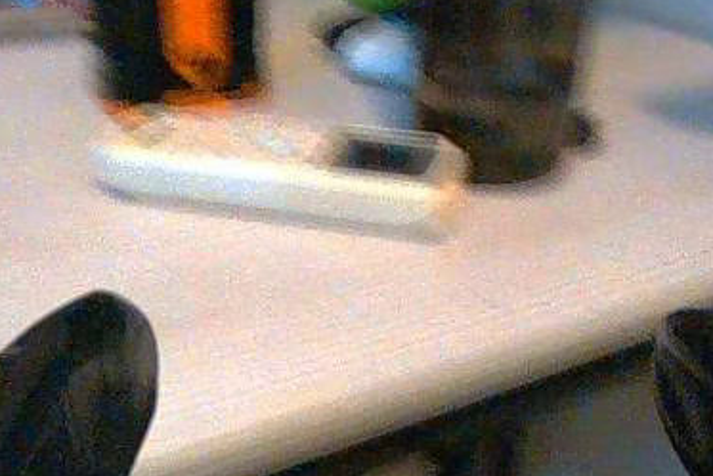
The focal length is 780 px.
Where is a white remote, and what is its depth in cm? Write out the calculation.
Location: (367, 176)
Edges: (97, 140), (460, 188)
Apparent size = sqrt((460 - 97)^2 + (188 - 140)^2) = 366 px
Actual size ≈ 18.5 cm
Distance = focal length * actual size / apparent size = 780 * 18.5 / 366 = 39.4 cm
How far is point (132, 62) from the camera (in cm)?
46.1
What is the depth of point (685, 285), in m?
0.33
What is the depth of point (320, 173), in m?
0.36
